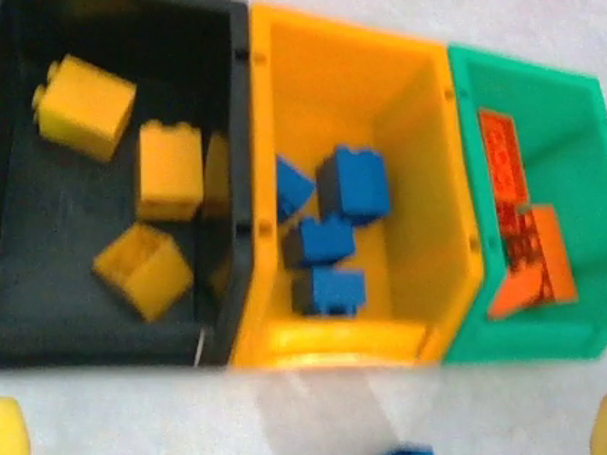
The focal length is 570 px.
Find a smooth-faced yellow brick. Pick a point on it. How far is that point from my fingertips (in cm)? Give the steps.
Where the fingertips would meet: at (308, 426), depth ~ 9.3 cm
Smooth-faced yellow brick: at (170, 177), depth ~ 28.9 cm
Ahead = object depth - fingertip depth = 28.9 - 9.3 = 19.6 cm
Right of the fingertips ~ -6.9 cm
Down from the fingertips ~ -5.3 cm
Straight-line distance = sqrt(ahead**2 + right**2 + down**2) = sqrt(19.6**2 + (-6.9)**2 + (-5.3)**2) = 21.4 cm
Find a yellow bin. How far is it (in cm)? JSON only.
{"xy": [332, 84], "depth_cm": 34.4}
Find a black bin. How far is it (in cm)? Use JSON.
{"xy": [29, 209], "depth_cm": 28.9}
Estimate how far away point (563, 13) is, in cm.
51.8
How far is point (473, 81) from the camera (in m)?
0.35
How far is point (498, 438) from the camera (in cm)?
35.0
